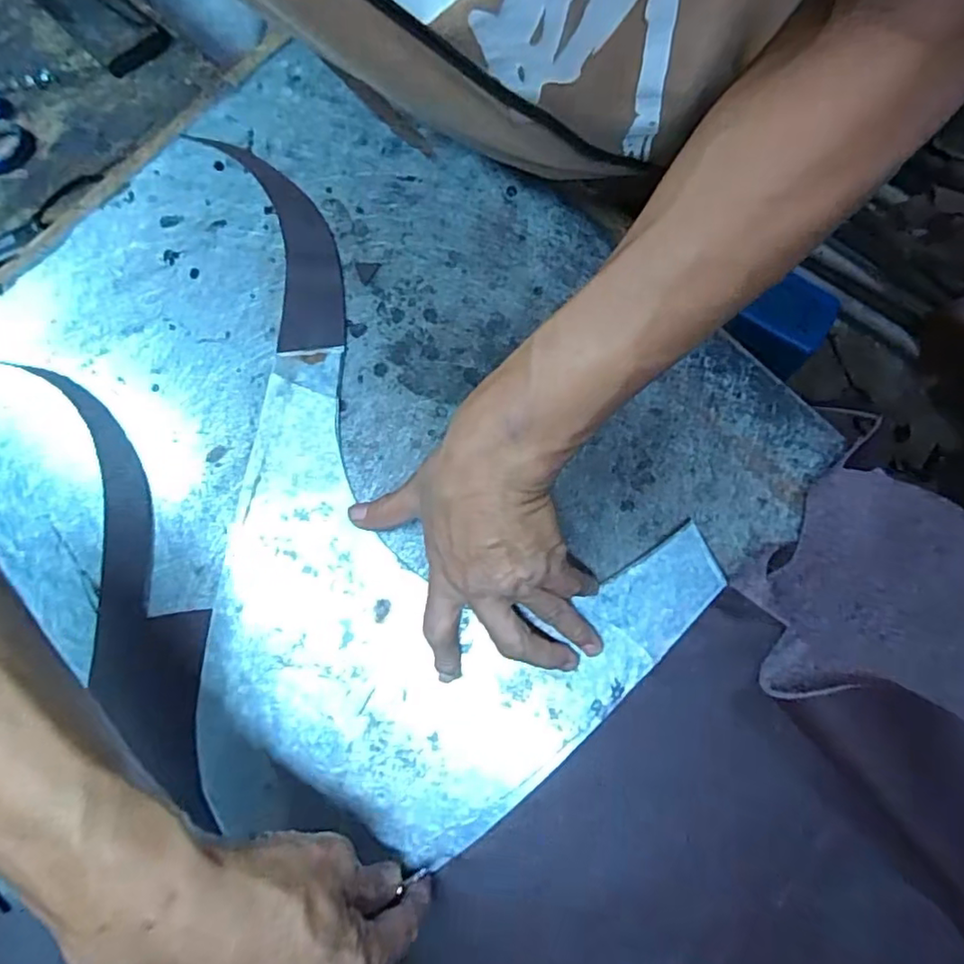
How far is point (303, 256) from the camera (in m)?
0.42
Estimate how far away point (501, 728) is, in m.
0.37
